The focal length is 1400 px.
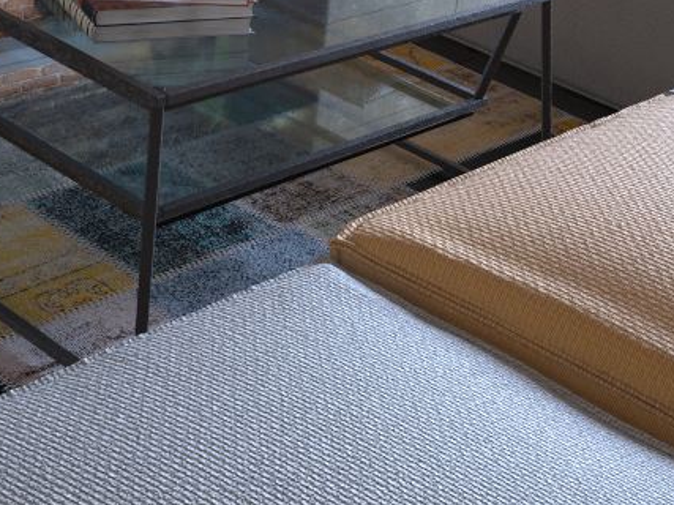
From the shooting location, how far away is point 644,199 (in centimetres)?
149

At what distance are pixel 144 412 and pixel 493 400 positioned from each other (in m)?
0.29

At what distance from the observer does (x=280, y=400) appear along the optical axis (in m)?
1.16

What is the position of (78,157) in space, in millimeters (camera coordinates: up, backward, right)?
(129, -1913, -342)

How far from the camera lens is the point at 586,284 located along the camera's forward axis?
1353 mm

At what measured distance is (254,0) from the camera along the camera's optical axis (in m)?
1.77

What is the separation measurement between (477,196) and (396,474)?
0.53 m

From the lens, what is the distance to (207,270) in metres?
2.06

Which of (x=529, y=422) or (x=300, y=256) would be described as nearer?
(x=529, y=422)

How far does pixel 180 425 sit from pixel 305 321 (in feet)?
0.70

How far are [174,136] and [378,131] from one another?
0.94ft

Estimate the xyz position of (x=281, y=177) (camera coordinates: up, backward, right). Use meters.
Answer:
(0.10, -1.89, -0.07)

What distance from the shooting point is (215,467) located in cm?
107

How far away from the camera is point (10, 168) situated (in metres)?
2.28

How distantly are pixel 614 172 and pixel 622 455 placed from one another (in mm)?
488

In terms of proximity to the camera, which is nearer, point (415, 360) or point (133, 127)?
point (415, 360)

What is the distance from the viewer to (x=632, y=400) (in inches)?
49.8

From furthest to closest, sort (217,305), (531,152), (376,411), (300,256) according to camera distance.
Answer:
1. (300,256)
2. (531,152)
3. (217,305)
4. (376,411)

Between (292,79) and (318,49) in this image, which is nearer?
(318,49)

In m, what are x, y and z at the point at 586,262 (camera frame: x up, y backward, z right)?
(-0.01, -1.38, 0.25)

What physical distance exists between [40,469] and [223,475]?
0.13 meters

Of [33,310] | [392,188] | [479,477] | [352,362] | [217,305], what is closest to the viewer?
[479,477]

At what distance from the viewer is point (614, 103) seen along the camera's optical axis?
2753 millimetres
